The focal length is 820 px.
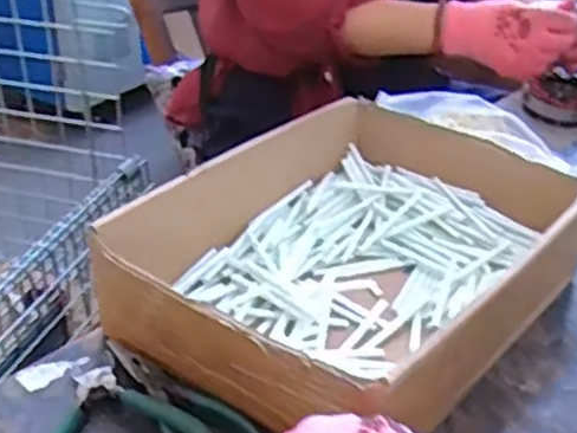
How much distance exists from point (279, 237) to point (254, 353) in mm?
206

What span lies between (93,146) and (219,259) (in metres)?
0.732

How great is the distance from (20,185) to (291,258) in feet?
2.909

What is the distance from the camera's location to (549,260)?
0.564 m

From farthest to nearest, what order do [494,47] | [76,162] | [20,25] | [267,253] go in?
[76,162]
[20,25]
[494,47]
[267,253]

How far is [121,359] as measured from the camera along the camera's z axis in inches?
21.63

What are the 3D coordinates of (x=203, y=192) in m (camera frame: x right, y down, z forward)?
(-0.063, -0.018, 0.617)

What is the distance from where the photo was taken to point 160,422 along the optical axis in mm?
498

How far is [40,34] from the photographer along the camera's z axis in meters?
1.170

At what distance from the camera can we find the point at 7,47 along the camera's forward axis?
122.1 centimetres

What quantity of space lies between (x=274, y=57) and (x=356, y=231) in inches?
14.36

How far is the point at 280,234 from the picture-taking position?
2.179ft

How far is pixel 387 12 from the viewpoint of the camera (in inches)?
36.44

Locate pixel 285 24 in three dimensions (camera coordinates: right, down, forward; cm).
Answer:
(-0.3, -21.8, 93.4)

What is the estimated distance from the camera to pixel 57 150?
1.340 m

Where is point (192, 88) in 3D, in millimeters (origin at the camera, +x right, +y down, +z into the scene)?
(-137, -182, 1169)

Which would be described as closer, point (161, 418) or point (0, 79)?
point (161, 418)

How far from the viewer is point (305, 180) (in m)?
0.708

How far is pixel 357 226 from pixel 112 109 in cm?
71.3

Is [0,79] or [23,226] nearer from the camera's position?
[0,79]

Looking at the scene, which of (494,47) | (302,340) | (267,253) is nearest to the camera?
(302,340)

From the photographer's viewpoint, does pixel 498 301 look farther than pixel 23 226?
No

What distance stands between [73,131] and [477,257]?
0.827 metres
